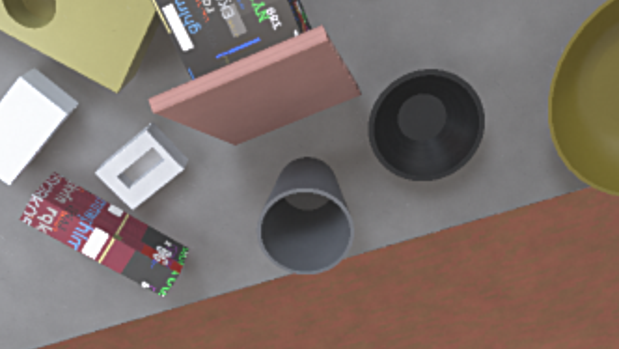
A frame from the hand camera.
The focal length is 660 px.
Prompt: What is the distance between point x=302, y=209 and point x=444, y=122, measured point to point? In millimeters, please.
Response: 146

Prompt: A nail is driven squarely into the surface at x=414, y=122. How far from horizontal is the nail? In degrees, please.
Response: 90

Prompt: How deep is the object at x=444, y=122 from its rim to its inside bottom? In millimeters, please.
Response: 26

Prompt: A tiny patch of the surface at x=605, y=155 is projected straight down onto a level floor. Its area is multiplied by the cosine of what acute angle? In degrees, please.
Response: 46

